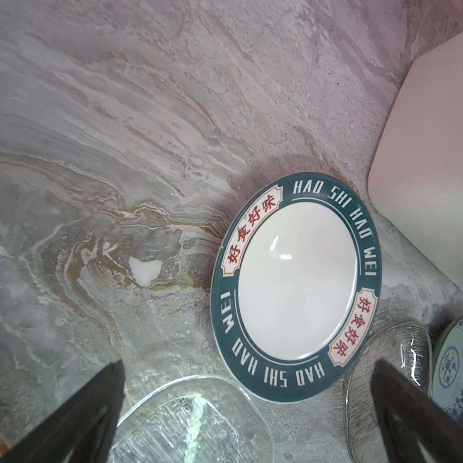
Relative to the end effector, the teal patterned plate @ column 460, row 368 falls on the right.
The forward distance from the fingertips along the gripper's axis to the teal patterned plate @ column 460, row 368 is 19 cm.
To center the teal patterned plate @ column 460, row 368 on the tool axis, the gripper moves 31 cm right and 26 cm down.
